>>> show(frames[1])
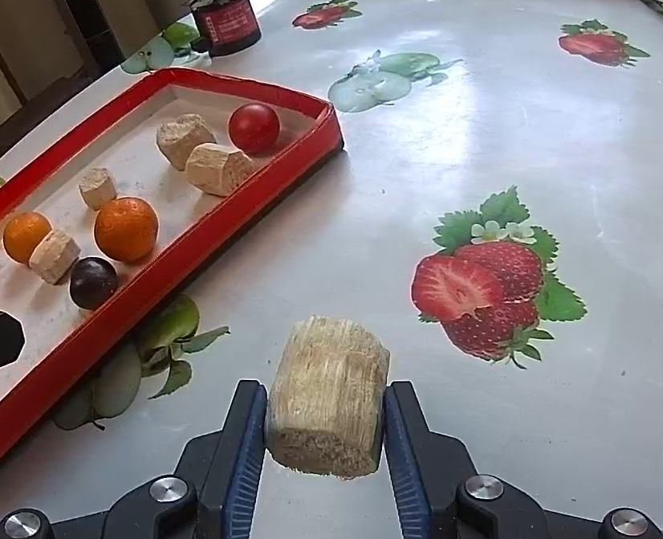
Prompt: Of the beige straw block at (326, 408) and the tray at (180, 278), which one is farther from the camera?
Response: tray

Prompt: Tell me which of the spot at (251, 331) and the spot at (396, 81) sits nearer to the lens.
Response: spot at (251, 331)

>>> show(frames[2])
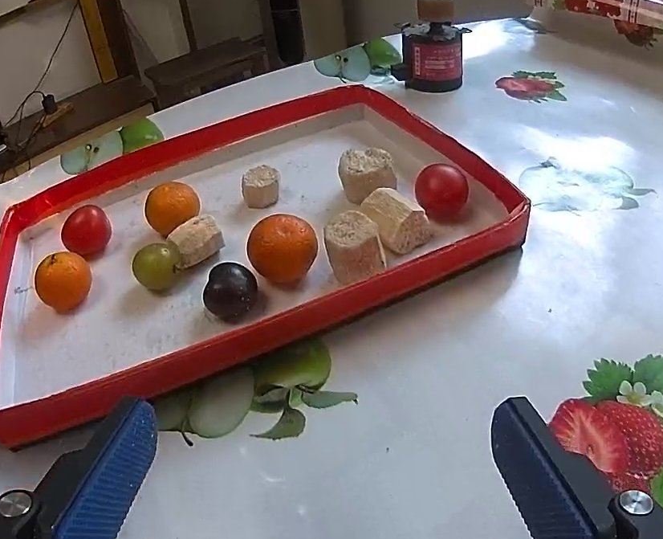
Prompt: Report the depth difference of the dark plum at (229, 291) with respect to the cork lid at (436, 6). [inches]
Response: -5.9

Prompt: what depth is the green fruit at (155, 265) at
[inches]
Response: 10.1

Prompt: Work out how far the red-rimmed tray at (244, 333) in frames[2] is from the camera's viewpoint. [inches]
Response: 8.0

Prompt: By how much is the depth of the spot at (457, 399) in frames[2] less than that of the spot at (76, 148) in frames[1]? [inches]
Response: 5.8

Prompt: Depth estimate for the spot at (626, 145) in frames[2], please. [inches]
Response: 13.4

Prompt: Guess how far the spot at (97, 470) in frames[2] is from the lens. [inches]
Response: 3.3

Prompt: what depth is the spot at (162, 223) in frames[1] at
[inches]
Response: 10.9

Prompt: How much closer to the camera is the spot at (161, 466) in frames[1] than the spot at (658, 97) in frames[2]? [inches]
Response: 8.9

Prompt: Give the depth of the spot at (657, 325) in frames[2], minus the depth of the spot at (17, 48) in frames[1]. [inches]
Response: -56.6

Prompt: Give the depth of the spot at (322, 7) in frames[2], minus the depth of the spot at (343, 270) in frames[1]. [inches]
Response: 64.2

